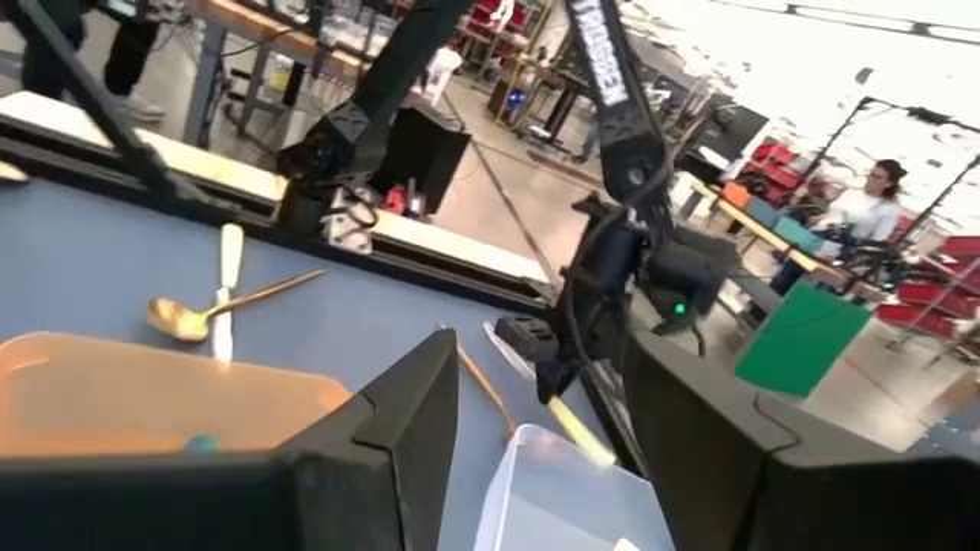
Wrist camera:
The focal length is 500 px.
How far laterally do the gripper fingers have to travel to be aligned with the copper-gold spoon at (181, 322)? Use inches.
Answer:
Looks like 10.0 inches to the left.
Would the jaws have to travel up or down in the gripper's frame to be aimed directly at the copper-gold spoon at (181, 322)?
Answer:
It's down.
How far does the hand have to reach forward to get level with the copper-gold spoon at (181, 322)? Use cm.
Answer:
25.7 centimeters in the pointing direction.
